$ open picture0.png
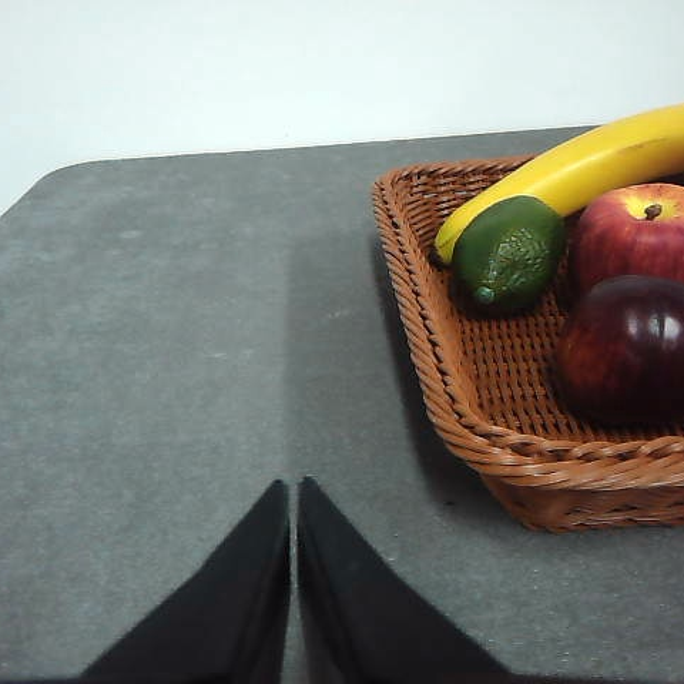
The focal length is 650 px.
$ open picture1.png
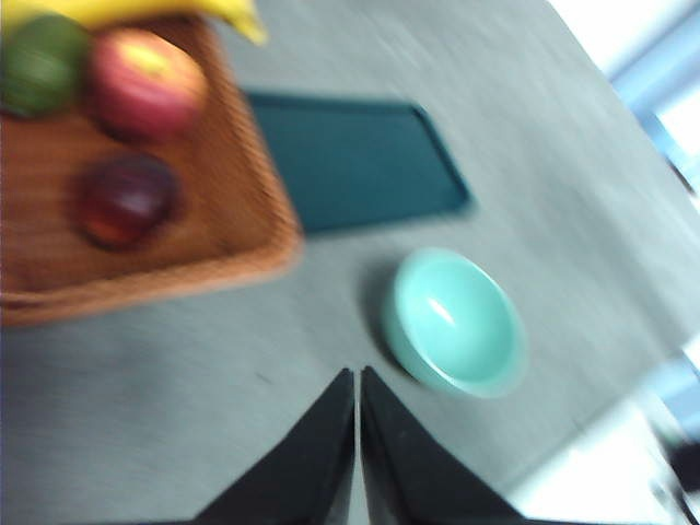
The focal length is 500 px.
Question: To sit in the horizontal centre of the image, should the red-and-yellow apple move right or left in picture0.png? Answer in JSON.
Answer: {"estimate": "left"}

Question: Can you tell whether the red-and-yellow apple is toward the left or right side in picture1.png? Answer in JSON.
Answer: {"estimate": "left"}

